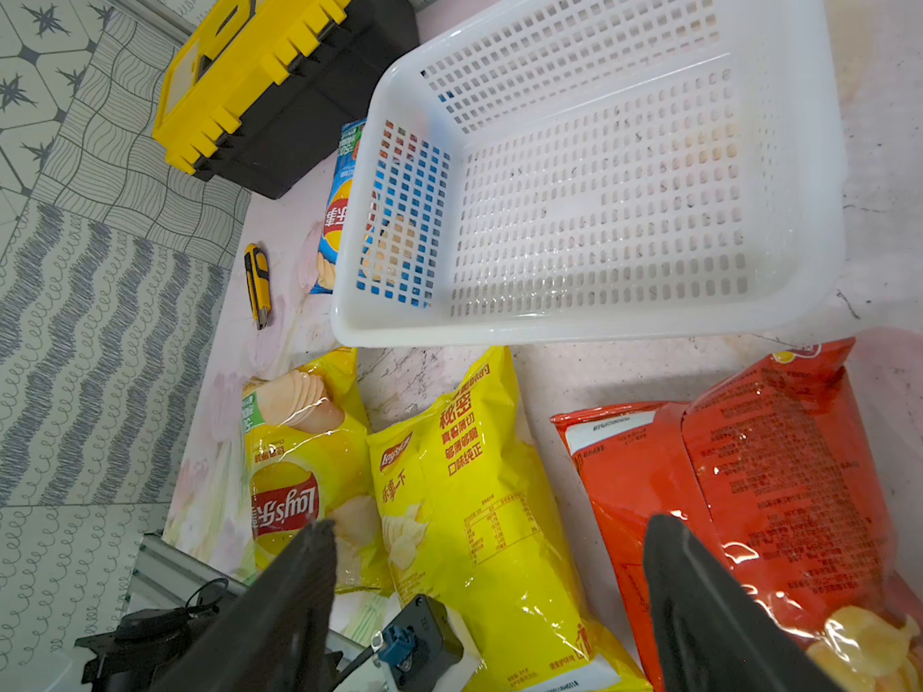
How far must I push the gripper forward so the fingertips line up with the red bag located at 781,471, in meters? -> 0.087
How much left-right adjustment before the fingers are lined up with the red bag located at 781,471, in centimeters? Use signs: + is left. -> -13.2
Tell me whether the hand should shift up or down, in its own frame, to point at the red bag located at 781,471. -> down
